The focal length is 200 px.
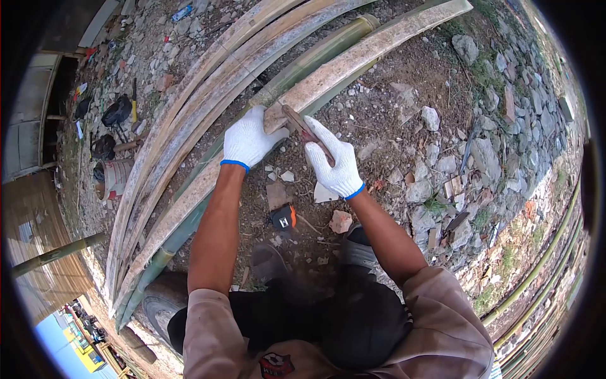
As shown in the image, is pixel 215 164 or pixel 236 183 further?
pixel 215 164

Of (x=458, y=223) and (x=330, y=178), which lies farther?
(x=458, y=223)

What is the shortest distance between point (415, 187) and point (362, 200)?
243mm

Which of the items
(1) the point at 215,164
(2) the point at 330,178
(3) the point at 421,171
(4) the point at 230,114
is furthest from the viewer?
(4) the point at 230,114

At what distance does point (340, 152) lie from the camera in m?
0.32

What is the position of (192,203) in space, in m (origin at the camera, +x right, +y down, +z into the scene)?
(-0.276, 0.042, 0.443)

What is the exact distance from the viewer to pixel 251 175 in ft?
1.80

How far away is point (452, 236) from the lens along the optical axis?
0.48 metres

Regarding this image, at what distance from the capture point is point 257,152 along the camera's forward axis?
36.6cm

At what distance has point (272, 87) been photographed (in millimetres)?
435

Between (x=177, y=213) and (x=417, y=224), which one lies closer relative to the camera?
(x=177, y=213)

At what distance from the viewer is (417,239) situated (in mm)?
511

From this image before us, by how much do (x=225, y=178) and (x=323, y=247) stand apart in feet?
1.23

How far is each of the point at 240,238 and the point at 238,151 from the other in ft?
1.15

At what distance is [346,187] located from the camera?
347 mm

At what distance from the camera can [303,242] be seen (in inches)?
22.79

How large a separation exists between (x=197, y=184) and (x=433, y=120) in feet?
2.14

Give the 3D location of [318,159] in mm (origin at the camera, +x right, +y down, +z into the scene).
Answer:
(30, -45, 319)

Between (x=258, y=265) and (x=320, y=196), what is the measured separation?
285 mm

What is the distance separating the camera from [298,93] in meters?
0.37

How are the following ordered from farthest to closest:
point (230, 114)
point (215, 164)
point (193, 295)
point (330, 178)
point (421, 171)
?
point (230, 114)
point (421, 171)
point (215, 164)
point (330, 178)
point (193, 295)

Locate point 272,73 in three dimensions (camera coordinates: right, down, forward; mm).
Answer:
(-86, -348, 519)

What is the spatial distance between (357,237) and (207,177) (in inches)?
16.77
